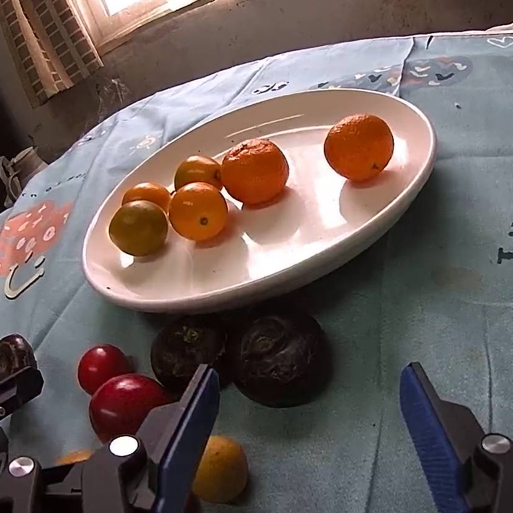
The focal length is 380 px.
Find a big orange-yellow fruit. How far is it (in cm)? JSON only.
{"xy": [359, 145], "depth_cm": 21.5}
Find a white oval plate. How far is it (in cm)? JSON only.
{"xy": [271, 250], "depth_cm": 21.5}
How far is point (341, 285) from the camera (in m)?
0.186
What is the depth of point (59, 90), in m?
0.862
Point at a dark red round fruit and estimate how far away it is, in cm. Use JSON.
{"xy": [100, 364], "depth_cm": 17.1}
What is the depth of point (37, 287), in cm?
27.5
